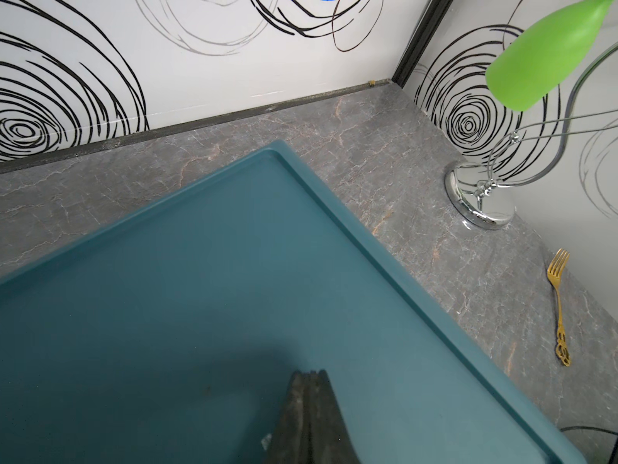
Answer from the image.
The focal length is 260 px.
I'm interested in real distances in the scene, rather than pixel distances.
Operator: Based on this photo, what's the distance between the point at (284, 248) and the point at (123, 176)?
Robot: About 0.348m, straight-line.
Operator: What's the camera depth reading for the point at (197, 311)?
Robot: 0.108m, roughly.
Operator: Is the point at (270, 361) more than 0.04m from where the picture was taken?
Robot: Yes
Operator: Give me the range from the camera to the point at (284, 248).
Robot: I'd estimate 0.124m.
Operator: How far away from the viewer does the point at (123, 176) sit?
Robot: The point at (123, 176) sits about 0.357m away.
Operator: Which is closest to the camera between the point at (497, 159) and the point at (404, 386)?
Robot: Going with the point at (404, 386).
